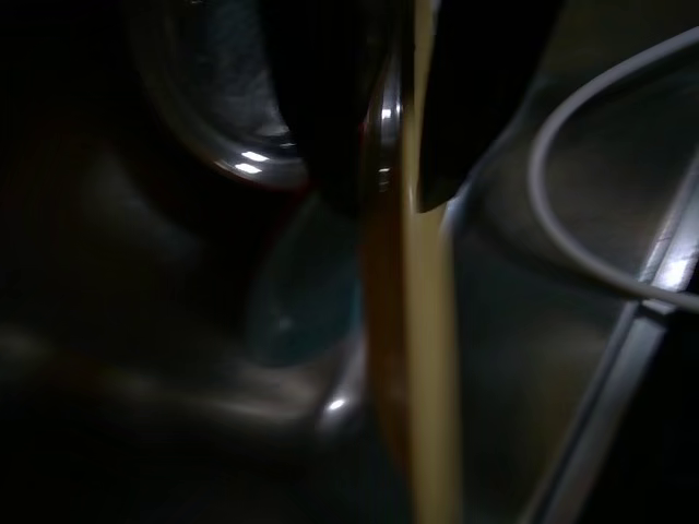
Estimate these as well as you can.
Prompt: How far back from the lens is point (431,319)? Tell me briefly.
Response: Close to 7.5 centimetres.

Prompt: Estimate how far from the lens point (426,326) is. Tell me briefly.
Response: 7.5 centimetres.

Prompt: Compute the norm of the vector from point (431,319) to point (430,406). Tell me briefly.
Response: Looks like 1.6 centimetres.

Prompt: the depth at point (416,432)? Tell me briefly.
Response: Point (416,432) sits about 7.8 centimetres away.

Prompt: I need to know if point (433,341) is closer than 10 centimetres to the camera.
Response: yes

